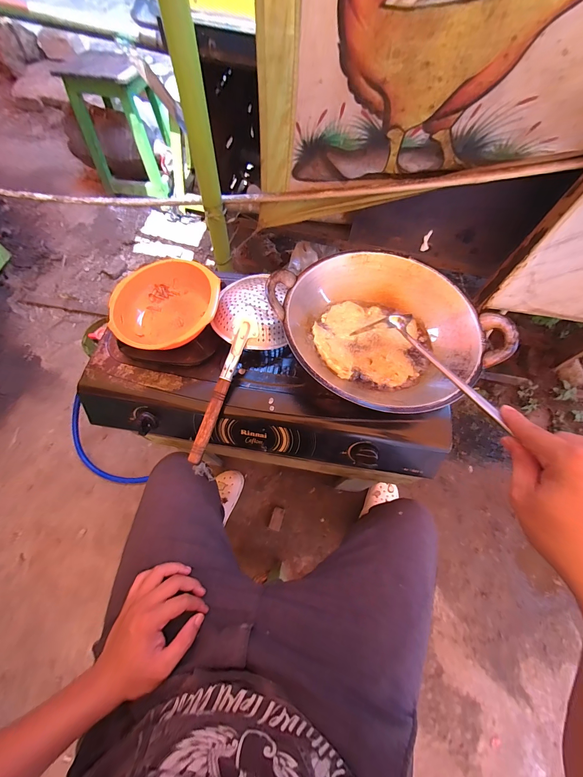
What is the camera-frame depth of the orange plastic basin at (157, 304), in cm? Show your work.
Edges: (108, 304), (218, 304)
True size across the line of sight ≈ 21.3 cm
Size in the image = 218 − 108 = 110 px
Focal length ≈ 290 px
Distance from the camera = focal length × true size ÷ size in the image = 290 × 21.3 ÷ 110 = 56.2 cm
